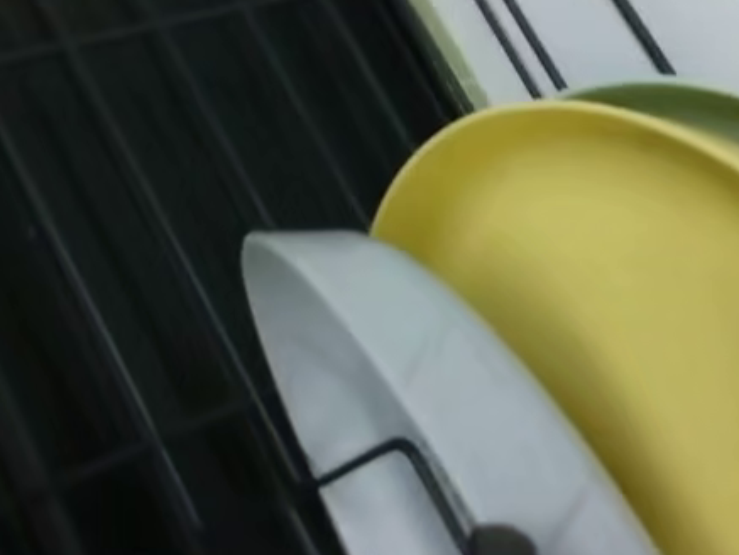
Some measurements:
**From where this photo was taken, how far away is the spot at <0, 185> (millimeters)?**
315 millimeters

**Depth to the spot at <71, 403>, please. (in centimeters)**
29.7 centimeters

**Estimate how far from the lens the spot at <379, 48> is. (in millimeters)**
392 millimeters

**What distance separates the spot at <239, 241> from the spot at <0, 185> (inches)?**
2.9 inches

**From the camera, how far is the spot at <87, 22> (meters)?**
0.349 meters

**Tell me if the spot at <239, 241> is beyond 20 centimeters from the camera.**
yes

